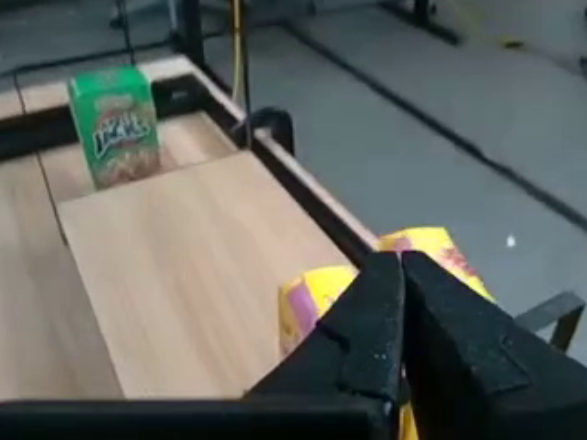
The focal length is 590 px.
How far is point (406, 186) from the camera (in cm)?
225.4
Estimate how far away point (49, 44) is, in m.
3.076
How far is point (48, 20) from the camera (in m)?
3.367
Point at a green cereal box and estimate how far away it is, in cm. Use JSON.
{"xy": [113, 110], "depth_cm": 59.7}
